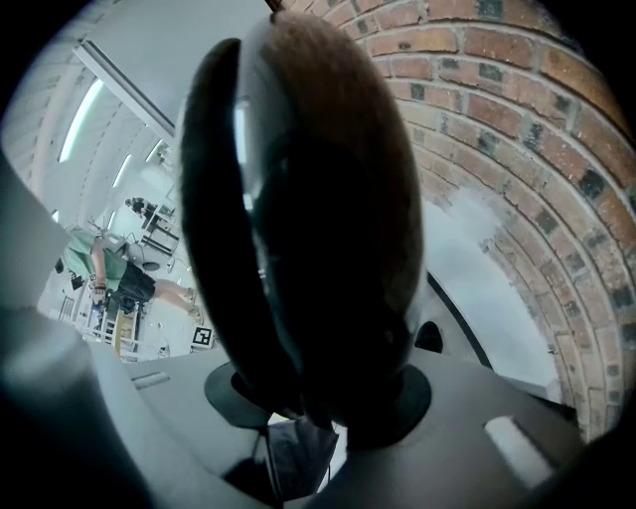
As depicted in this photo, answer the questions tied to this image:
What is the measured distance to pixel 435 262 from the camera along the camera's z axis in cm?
51.1

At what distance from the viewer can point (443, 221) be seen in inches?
15.35

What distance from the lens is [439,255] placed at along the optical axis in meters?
0.48

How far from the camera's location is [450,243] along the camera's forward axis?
0.40 metres

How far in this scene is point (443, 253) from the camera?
454 mm
